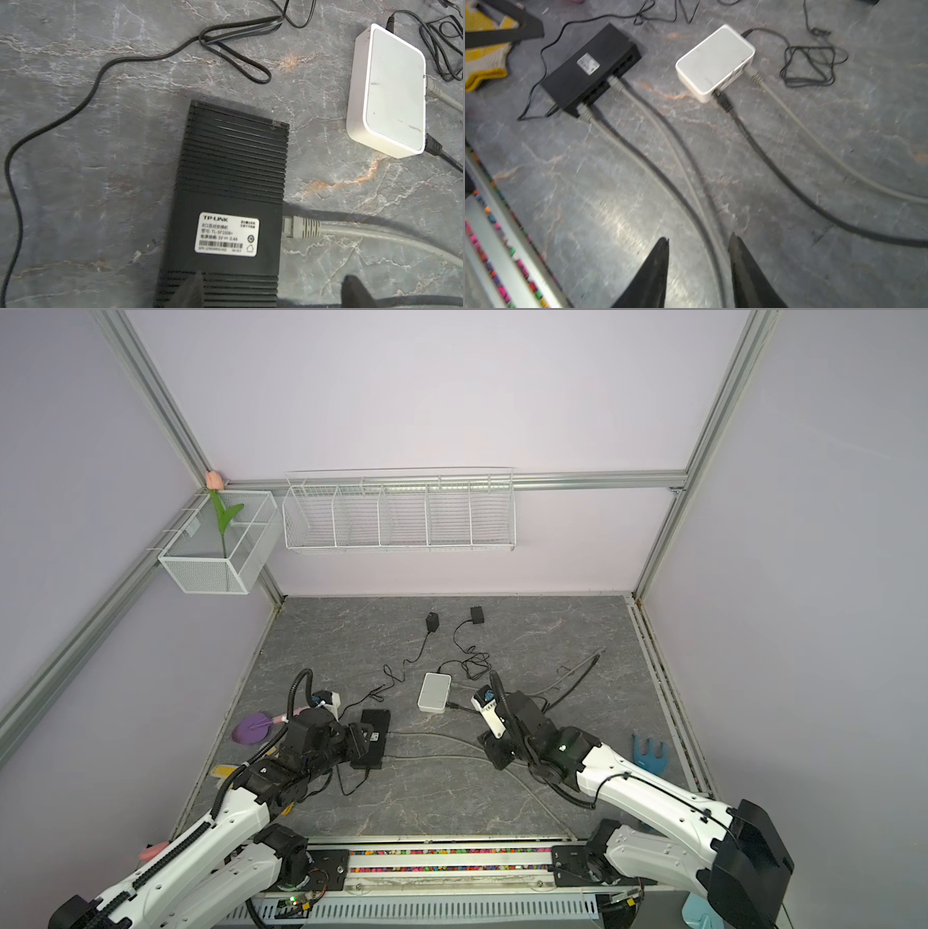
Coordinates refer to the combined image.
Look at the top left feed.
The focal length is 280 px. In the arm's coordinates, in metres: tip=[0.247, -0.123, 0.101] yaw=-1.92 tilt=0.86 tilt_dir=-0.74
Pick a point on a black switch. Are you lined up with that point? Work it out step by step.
Black switch: pixel (229, 194)
Where the gripper would land, going straight down: (214, 273)
Error right in the picture ≈ 0.007 m
Error up in the picture ≈ 0.040 m
Picture right, in the arm's axes = (cos(yaw), sin(yaw)) = (cos(-1.92), sin(-1.92)) = (-0.342, -0.940)
Picture up, in the arm's axes = (-sin(yaw), cos(yaw)) = (0.940, -0.342)
Move = error right * picture right + error up * picture up = 0.007 * (-0.342, -0.940) + 0.040 * (0.940, -0.342) = (0.035, -0.020) m
Target = tip + move = (0.247, -0.123) + (0.035, -0.020) = (0.282, -0.143) m
Distance to move = sqrt(0.035^2 + (-0.020)^2) = 0.040 m
Lined up (within 0.02 m)? 0.040 >= 0.02, so no
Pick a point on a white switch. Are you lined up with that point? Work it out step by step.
White switch: pixel (389, 90)
Where the gripper would land, going straight down: (214, 273)
Error right in the picture ≈ 0.148 m
Error up in the picture ≈ 0.131 m
Picture right, in the arm's axes = (cos(yaw), sin(yaw)) = (cos(-1.92), sin(-1.92)) = (-0.342, -0.940)
Picture up, in the arm's axes = (-sin(yaw), cos(yaw)) = (0.940, -0.342)
Move = error right * picture right + error up * picture up = 0.148 * (-0.342, -0.940) + 0.131 * (0.940, -0.342) = (0.073, -0.184) m
Target = tip + move = (0.247, -0.123) + (0.073, -0.184) = (0.320, -0.307) m
Distance to move = sqrt(0.073^2 + (-0.184)^2) = 0.198 m
Lined up (within 0.02 m)? 0.198 >= 0.02, so no
